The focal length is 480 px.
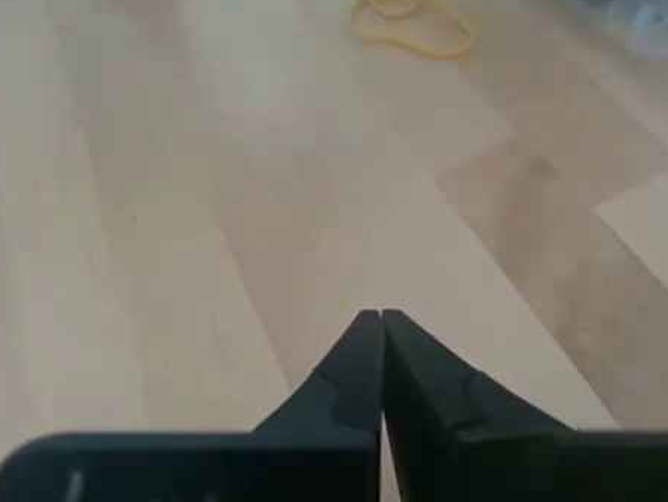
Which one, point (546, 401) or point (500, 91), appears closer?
point (546, 401)

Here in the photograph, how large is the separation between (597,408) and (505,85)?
158mm

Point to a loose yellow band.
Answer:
(414, 24)

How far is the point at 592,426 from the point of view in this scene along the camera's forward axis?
15.9cm

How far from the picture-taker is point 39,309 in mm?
210

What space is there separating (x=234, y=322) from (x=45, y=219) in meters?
0.116

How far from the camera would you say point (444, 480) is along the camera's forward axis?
2.54 inches

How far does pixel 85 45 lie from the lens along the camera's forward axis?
303mm

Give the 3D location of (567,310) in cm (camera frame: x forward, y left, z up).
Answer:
(18.0, -8.8, -2.2)

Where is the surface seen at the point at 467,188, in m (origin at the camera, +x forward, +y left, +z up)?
(0.213, -0.059, 0.027)

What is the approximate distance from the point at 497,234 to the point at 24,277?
0.690ft

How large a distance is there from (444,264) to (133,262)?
0.445ft

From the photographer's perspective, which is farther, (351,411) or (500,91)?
(500,91)

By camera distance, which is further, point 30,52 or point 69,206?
point 30,52

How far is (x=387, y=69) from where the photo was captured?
258 millimetres

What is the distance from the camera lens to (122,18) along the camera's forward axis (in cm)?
31.2

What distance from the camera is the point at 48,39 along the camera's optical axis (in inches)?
12.26

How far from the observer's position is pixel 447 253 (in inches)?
7.82
